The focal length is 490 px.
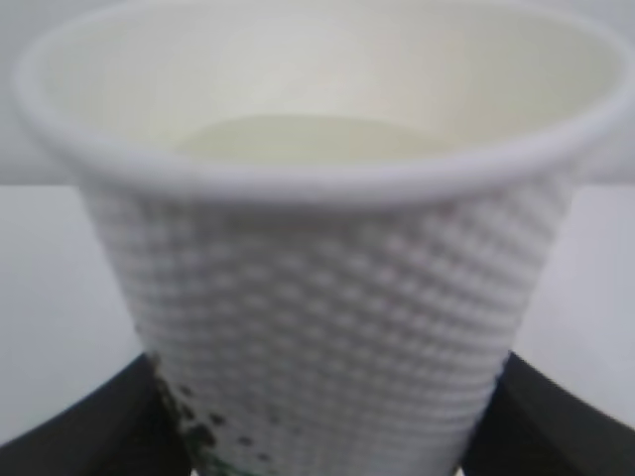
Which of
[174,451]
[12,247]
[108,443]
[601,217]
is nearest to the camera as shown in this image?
[108,443]

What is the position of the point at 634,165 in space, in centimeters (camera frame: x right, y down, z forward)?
(22.1, -4.0, 34.3)

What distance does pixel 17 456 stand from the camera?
6.3 cm

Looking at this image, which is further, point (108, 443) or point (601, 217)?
point (601, 217)

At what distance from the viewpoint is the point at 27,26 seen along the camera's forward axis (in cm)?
24.9

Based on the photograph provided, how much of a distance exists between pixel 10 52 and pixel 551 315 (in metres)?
0.304

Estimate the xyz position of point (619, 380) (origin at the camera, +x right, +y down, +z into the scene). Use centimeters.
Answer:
(12.6, 6.6, 20.5)

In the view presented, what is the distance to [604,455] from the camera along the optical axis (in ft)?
0.211

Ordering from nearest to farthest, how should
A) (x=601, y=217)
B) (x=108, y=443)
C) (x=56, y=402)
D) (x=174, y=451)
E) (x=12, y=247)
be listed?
1. (x=108, y=443)
2. (x=174, y=451)
3. (x=56, y=402)
4. (x=12, y=247)
5. (x=601, y=217)

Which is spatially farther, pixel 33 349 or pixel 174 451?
pixel 33 349

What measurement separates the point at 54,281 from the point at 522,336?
218 mm

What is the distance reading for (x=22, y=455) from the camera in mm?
64

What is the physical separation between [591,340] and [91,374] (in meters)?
0.214

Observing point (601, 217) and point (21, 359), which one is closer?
point (21, 359)

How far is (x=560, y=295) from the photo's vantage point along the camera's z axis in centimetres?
24.6

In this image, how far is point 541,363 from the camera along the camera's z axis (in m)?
0.210

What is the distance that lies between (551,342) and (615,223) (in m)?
0.123

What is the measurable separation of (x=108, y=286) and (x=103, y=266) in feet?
0.049

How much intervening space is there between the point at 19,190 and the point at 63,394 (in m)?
0.158

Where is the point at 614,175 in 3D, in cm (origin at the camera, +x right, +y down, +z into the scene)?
(21.1, -3.3, 35.0)

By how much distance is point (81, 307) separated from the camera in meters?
0.220

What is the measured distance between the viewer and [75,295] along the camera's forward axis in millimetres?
226

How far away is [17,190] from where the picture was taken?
0.291m
